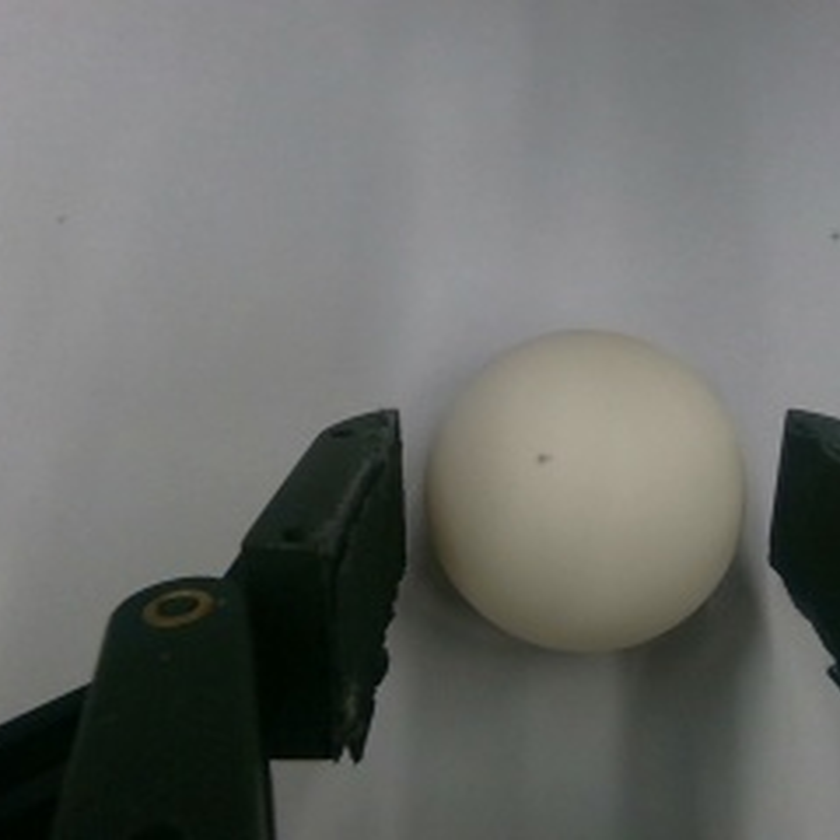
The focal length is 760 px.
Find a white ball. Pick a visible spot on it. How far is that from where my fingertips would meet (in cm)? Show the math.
Where the fingertips would meet: pixel (594, 463), depth ≈ 11.2 cm
White ball: pixel (582, 470), depth ≈ 8.0 cm
Forward = object depth − fingertip depth = 8.0 − 11.2 = -3.2 cm
Right of the fingertips ≈ -0.4 cm
Down from the fingertips ≈ -0.1 cm
Distance = √(forward² + right² + down²) = √((-3.2)² + (-0.4)² + (-0.1)²) = 3.2 cm
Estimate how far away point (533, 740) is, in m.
0.105
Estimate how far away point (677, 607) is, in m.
0.087
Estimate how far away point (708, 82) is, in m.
0.143
